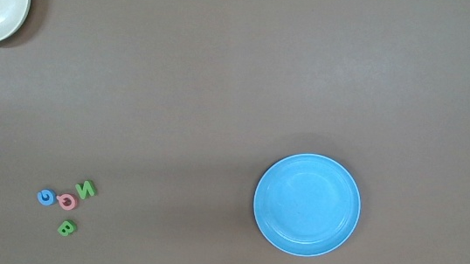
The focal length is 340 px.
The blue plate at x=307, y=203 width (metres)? roughly 0.198 metres
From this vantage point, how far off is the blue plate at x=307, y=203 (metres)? That's 0.648 metres.
